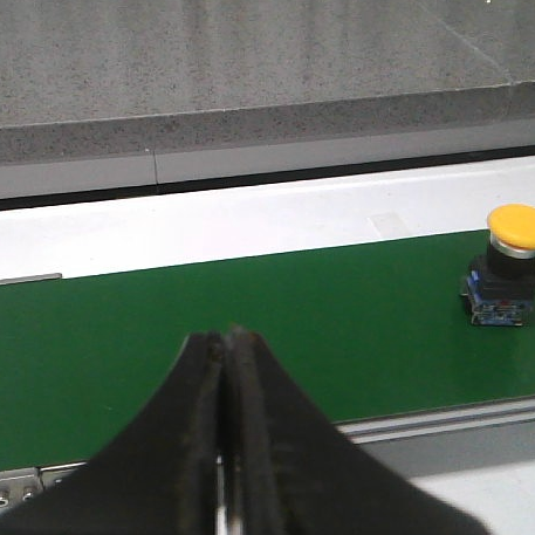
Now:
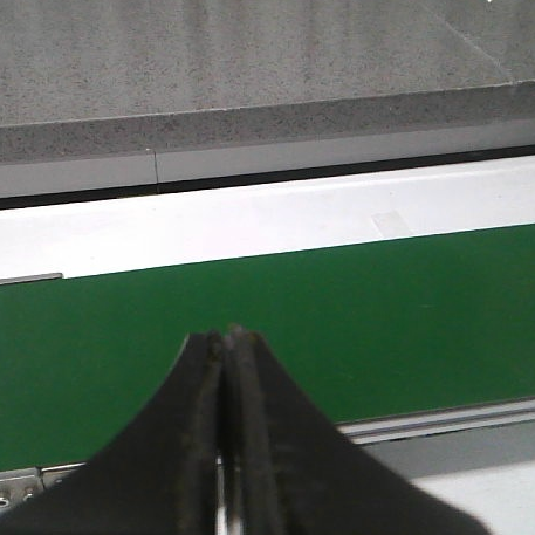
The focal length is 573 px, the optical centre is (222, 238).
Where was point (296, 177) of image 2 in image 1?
[296, 177]
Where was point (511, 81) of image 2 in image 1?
[509, 82]
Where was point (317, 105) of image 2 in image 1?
[316, 106]
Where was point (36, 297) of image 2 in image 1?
[36, 298]
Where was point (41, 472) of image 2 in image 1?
[40, 472]
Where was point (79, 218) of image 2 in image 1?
[78, 218]
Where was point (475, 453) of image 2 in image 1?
[474, 453]
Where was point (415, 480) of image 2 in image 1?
[414, 480]
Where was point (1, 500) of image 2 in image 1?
[0, 500]
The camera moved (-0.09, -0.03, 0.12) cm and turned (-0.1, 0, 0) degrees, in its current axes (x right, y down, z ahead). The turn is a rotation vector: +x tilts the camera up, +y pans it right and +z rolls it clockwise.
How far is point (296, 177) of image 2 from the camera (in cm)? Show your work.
In image 1: (296, 177)
Lens distortion: small
Without the rotation = (296, 177) rotated by (0.1, 0, 0) degrees = (296, 176)
Disparity in y = 176 − 177 = -1 px, too small to triangulate
Depth ≈ 64.5 cm
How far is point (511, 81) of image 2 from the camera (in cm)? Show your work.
In image 1: (509, 82)
Lens distortion: small
Without the rotation = (509, 82) rotated by (0.1, 0, 0) degrees = (509, 81)
Disparity in x = 509 − 511 = -2 px, too small to triangulate
Depth ≈ 60.3 cm
